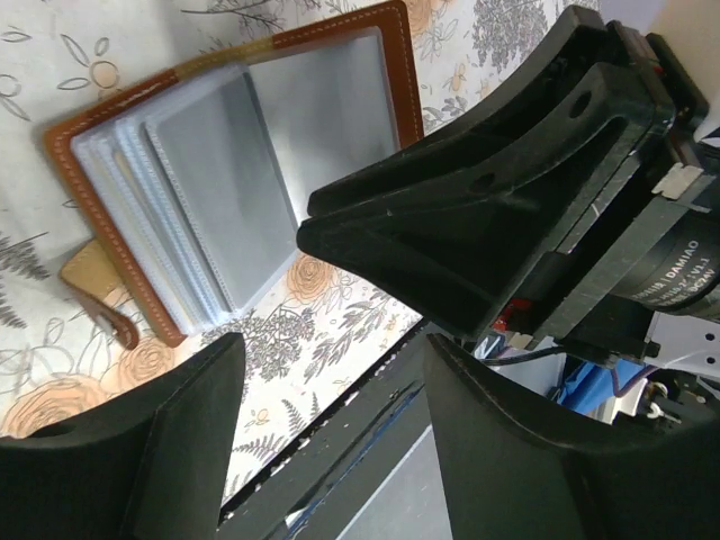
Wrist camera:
**Question:** Is it the case that the spot at pixel [180, 80] lies farther from the camera than the spot at pixel [126, 114]? True or false?
**Answer:** true

**Question:** How distant is the spot at pixel [102, 424] from the spot at pixel [100, 284] (cm)?
**Answer:** about 12.6 cm

**Question:** The spot at pixel [237, 486] — depth (cm)?
**Answer:** about 28.0 cm

**Question:** Estimate the true distance between the spot at pixel [180, 80] and the spot at pixel [686, 285]. Measure in cm.
**Answer:** about 19.4 cm

**Question:** Figure out the depth difference between the spot at pixel [100, 284] and the closer spot at pixel [102, 424]
Measure in cm.
**Answer:** about 10.9 cm

